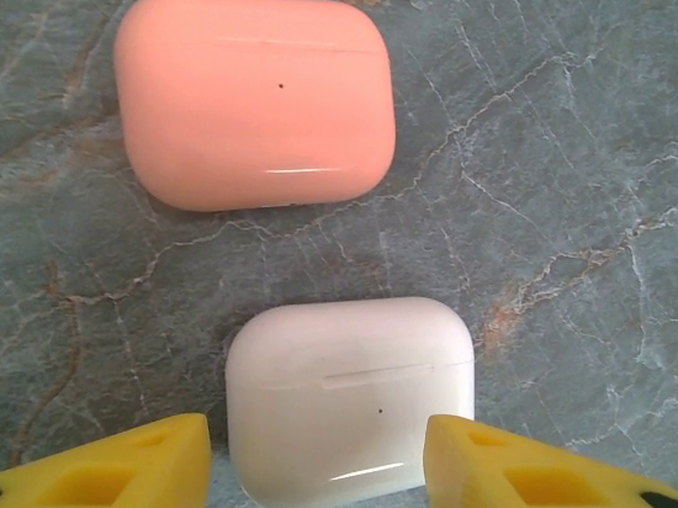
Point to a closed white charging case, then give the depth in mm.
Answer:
(350,398), 102 mm

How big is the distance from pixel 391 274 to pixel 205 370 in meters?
0.053

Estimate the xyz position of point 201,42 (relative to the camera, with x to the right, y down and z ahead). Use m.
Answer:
(-0.026, -0.040, 0.091)

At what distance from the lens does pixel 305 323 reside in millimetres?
101

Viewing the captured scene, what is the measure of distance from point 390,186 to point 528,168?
0.162 feet

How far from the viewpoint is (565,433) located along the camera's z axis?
15.3 cm

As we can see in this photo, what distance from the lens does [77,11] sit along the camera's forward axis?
0.328ft

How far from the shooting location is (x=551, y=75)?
0.157m

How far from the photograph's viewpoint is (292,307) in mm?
104

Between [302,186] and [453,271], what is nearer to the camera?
[302,186]

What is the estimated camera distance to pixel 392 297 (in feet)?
0.425

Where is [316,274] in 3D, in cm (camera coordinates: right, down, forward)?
(-0.6, 0.5, 12.1)

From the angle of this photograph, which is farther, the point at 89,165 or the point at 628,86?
the point at 628,86

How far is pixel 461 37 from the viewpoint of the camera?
0.468 ft

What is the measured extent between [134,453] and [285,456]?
1.42 inches

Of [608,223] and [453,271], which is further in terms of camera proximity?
[608,223]

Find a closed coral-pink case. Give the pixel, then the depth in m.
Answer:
[257, 99], 0.095 m

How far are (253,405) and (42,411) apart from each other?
0.043 metres

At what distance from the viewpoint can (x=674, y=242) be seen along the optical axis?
0.179 metres
